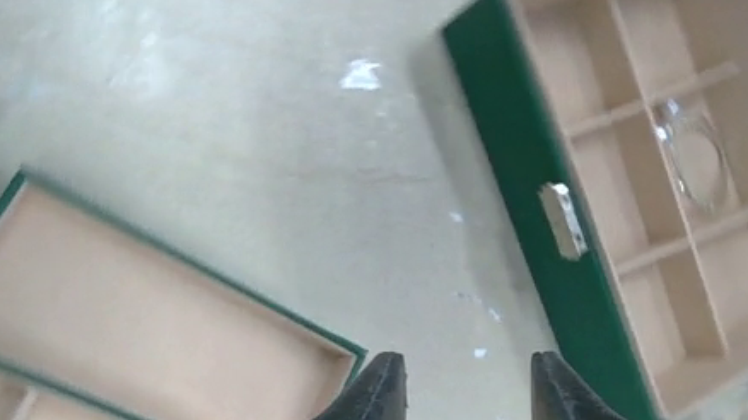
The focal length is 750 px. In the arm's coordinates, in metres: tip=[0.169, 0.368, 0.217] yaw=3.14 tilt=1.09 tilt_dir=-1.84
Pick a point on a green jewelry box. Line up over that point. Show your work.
Green jewelry box: pixel (86, 326)
Going straight down, the gripper lands at: (260, 376)
Gap right in the image: about -0.072 m
Gap up in the image: about 0.020 m
Image right, in the arm's axes = (cos(yaw), sin(yaw)) = (cos(3.14), sin(3.14)) = (-1.000, 0.002)
Image up, in the arm's axes = (-sin(yaw), cos(yaw)) = (-0.002, -1.000)
Move = gap right * image right + gap up * image up = -0.072 * (-1.000, 0.002) + 0.020 * (-0.002, -1.000) = (0.072, -0.020) m
Target = tip + move = (0.169, 0.368) + (0.072, -0.020) = (0.241, 0.348) m
Distance to move = sqrt(0.072^2 + (-0.020)^2) = 0.075 m
Lined up before the move (within 0.02 m)? 0.075 >= 0.02, so no
